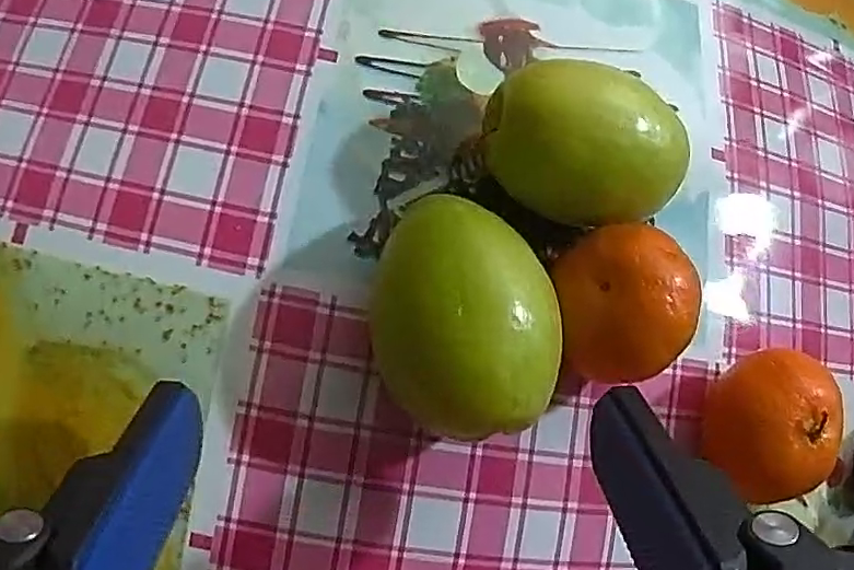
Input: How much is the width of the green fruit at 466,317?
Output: 1.5 inches.
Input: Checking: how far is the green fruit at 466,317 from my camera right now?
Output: 4.9 inches.
